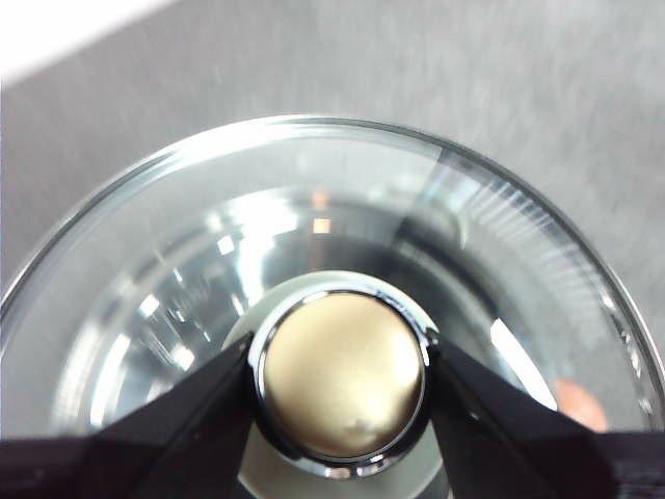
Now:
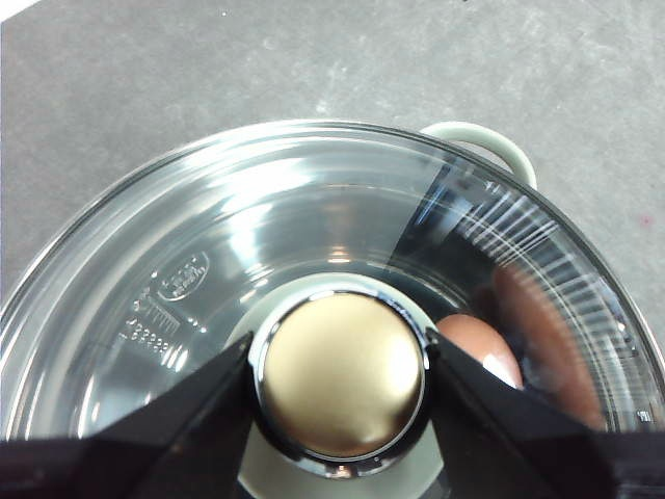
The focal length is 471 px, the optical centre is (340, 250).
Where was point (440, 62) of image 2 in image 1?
[402, 119]
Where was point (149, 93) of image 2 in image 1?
[151, 139]
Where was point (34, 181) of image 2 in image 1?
[47, 214]
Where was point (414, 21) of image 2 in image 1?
[380, 83]
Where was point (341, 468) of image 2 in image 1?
moved
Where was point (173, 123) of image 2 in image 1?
hidden
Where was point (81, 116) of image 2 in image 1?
[90, 158]
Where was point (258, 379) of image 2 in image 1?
moved
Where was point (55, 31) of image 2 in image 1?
[65, 82]
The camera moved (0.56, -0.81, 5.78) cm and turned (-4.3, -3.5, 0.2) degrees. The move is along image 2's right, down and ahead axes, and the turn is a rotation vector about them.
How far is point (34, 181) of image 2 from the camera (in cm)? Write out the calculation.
Match in image 1: (47, 214)
Lens distortion: small
Without the rotation = (47, 214) rotated by (4.3, 3.5, -0.2) degrees = (83, 181)
Disparity in x = 83 − 34 = 49 px
Pixels from centre = 83 − 340 = -257 px
Depth = (focal length × move right − pixels from centre × move ahead) ÷ disparity = (471 × 0.56 − (-257) × 5.78) ÷ 49 = (263.76 − (-1485.46)) ÷ 49 = 1749.22 ÷ 49 = 35.7 cm
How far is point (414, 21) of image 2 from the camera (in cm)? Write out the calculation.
Match in image 1: (380, 83)
Lens distortion: small
Without the rotation = (380, 83) rotated by (4.3, 3.5, -0.2) degrees = (410, 40)
Disparity in y = 40 − 21 = 19 px
Pixels from centre = 40 − 250 = -210 px
Depth = (focal length × move down − pixels from centre × move ahead) ÷ disparity = (471 × (-0.81) − (-210) × 5.78) ÷ 19 = (-381.51 − (-1213.8)) ÷ 19 = 832.29 ÷ 19 = 43.8 cm
